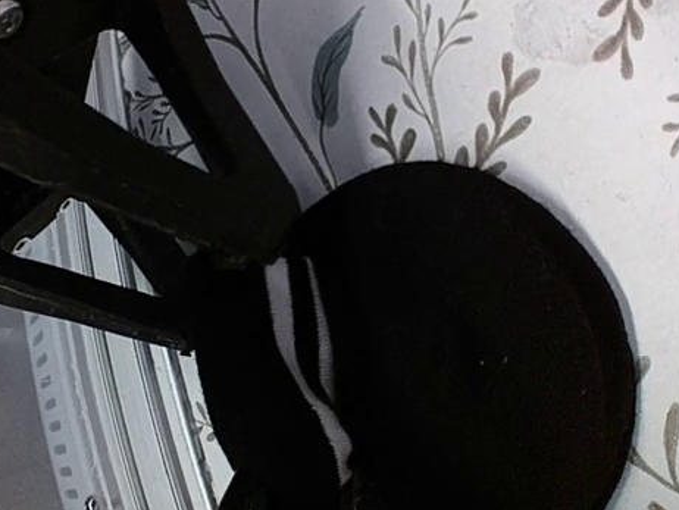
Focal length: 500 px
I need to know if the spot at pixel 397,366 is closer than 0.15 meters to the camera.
yes
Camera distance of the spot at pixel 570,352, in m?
0.074 meters
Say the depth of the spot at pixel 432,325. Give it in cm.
8.9 centimeters
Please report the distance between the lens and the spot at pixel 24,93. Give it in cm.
6.2 centimeters
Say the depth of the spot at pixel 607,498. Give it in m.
0.069 meters
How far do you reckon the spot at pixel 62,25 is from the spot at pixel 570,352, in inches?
4.2 inches
